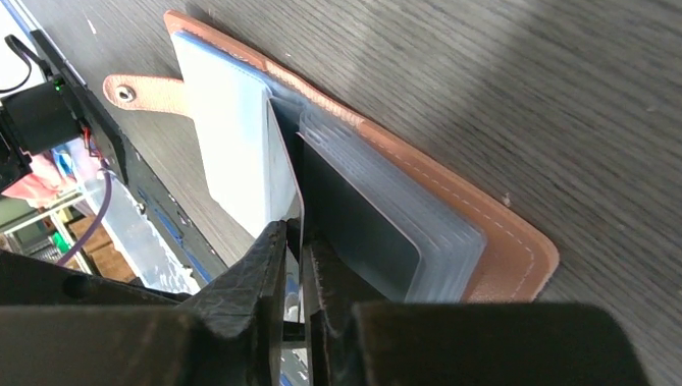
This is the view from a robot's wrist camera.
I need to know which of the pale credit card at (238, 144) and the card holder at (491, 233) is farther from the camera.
pale credit card

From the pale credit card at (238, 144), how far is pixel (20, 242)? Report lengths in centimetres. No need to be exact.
454

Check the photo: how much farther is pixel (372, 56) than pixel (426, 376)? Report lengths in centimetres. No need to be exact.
8

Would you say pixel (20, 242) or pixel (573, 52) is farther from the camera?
pixel (20, 242)

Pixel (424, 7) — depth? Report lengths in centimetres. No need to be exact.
9

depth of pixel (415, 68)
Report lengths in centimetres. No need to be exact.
10

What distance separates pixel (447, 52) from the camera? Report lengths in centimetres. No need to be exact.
9

